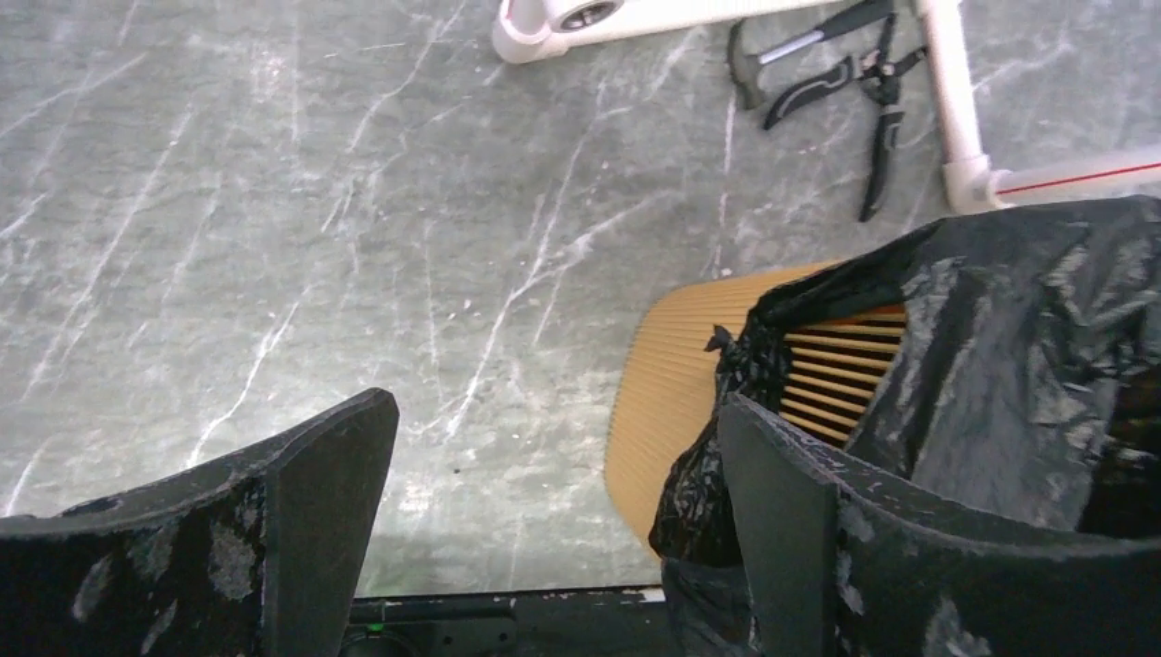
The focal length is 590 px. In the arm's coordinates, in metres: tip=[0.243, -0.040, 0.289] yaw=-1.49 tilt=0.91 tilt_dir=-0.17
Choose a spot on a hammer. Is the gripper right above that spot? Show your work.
Hammer: at (740, 60)
Where the gripper would land: (451, 348)
Offset right in the picture ≈ 0.214 m
Offset up in the picture ≈ 0.221 m
Picture right, in the arm's axes = (cos(yaw), sin(yaw)) = (cos(-1.49), sin(-1.49)) = (0.081, -0.997)
Picture up, in the arm's axes = (-sin(yaw), cos(yaw)) = (0.997, 0.081)
Move = offset right × picture right + offset up × picture up = 0.214 × (0.081, -0.997) + 0.221 × (0.997, 0.081) = (0.238, -0.195) m
New position = tip + move = (0.243, -0.040) + (0.238, -0.195) = (0.481, -0.235) m
Distance to move = √(0.238² + (-0.195)²) = 0.308 m
Lined up (within 0.02 m)? 0.308 ≥ 0.02, so no
